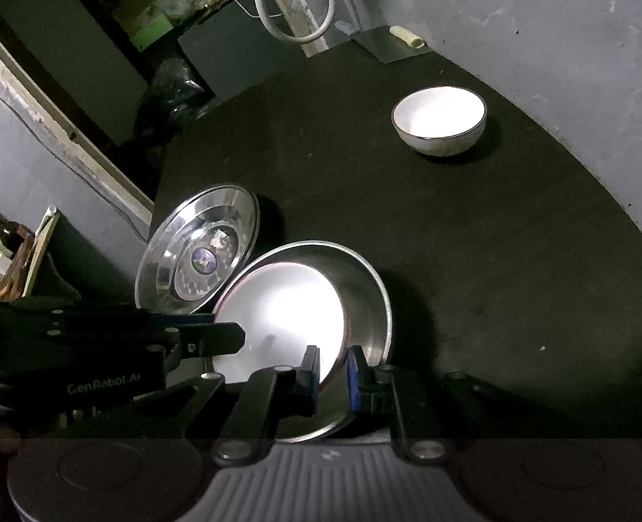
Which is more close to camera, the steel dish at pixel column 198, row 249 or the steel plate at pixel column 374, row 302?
the steel plate

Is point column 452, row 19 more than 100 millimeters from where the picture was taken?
yep

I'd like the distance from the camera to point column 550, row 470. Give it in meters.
0.039 meters

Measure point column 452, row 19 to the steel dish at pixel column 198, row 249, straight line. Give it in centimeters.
40.9 centimeters

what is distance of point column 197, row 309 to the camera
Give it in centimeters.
26.7 centimeters

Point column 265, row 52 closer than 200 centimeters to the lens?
yep

